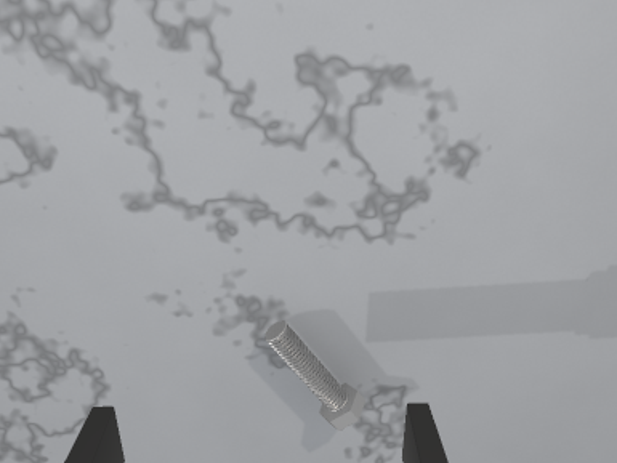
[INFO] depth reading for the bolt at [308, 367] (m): 0.172
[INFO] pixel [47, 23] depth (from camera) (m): 0.134
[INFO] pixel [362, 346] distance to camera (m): 0.181
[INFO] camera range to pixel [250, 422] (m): 0.192
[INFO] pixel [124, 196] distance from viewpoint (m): 0.154
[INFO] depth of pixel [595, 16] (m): 0.141
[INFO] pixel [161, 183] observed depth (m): 0.153
